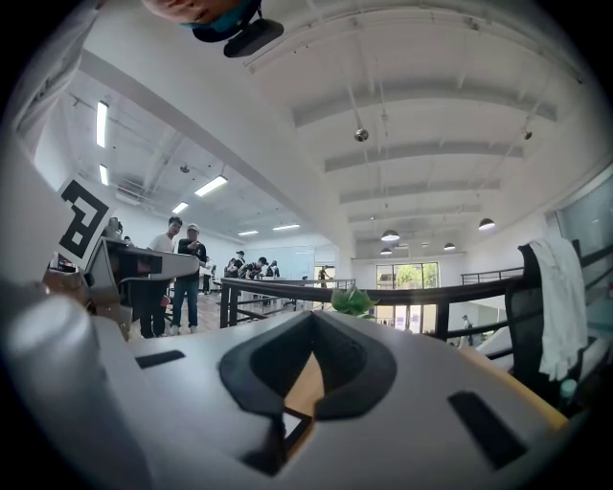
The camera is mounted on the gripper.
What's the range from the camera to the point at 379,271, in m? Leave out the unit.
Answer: 5.367
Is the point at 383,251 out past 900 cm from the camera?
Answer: no
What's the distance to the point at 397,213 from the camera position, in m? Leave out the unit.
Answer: 4.672
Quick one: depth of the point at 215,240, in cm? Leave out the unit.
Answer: 508.4
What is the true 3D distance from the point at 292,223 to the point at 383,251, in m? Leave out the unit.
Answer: 3.762
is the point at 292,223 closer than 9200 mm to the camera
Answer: yes
